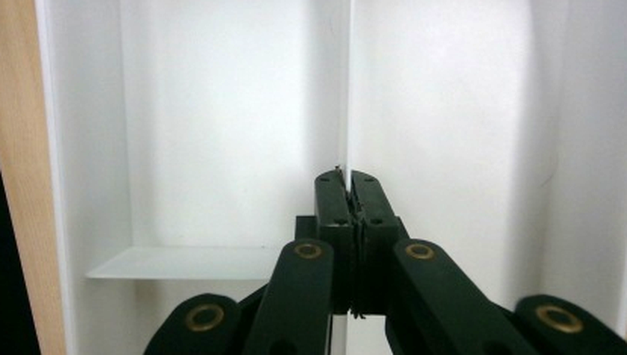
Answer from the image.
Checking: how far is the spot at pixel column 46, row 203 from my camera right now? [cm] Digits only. 27.7
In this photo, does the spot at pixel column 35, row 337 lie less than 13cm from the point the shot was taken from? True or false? false
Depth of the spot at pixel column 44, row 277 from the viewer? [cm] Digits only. 26.8
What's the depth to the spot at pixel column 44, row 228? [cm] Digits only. 27.4
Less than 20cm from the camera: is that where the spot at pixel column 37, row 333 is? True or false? false
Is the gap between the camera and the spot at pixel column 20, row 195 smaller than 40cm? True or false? true
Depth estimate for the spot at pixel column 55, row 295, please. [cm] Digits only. 26.6
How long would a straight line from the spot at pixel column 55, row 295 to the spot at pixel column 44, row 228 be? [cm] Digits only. 5.5
